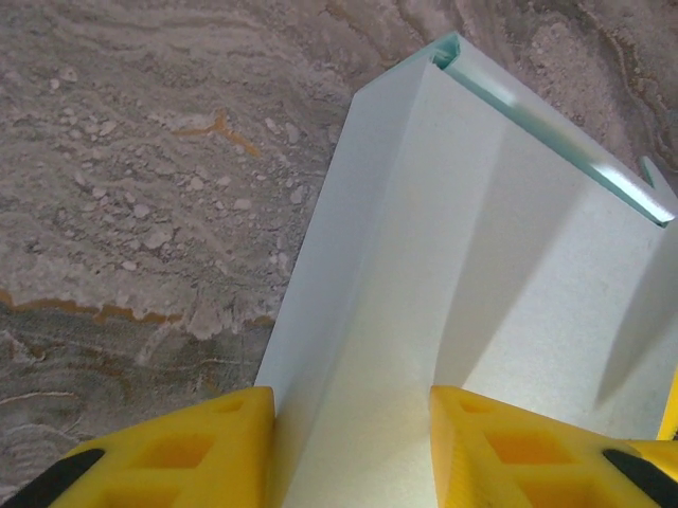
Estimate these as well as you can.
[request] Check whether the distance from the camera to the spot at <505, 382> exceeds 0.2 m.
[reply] No
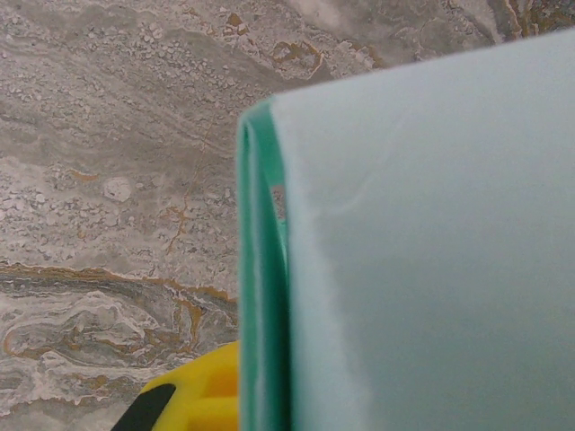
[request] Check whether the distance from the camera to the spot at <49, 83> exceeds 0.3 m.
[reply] No
